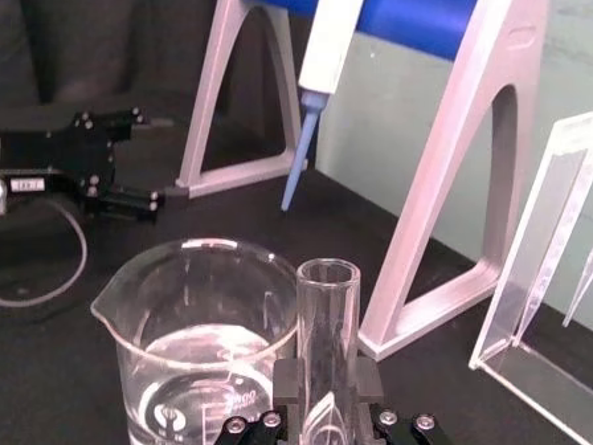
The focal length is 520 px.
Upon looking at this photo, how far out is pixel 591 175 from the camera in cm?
29.2

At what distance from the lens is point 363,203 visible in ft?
1.94

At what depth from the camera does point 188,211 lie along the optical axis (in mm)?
540

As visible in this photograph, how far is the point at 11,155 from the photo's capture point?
35.1cm

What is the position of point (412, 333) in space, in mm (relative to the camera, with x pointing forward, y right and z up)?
(398, 88, -84)

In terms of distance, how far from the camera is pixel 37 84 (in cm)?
73.4

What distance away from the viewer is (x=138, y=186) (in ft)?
1.89

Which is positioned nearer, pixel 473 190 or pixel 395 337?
pixel 395 337

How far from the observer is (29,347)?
362 mm

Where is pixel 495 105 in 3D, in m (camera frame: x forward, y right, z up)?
(0.351, 0.134, 0.079)

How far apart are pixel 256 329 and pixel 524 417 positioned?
0.19 metres

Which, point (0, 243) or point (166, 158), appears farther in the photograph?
point (166, 158)

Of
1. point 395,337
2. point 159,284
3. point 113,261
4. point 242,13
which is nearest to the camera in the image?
point 159,284

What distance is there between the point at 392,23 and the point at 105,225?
1.042 ft

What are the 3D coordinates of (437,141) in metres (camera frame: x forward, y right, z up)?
(0.319, 0.086, 0.050)

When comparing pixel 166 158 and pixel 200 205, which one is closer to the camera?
pixel 200 205

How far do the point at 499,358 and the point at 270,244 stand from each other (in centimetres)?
22.6

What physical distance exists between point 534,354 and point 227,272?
246mm

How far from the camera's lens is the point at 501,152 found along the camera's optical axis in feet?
1.23

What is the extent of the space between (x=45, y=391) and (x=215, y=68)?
1.074ft

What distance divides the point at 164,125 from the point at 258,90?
22.42 inches

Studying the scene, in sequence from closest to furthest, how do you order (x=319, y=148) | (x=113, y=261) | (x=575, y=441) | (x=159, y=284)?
(x=159, y=284) → (x=575, y=441) → (x=113, y=261) → (x=319, y=148)

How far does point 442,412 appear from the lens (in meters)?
0.35
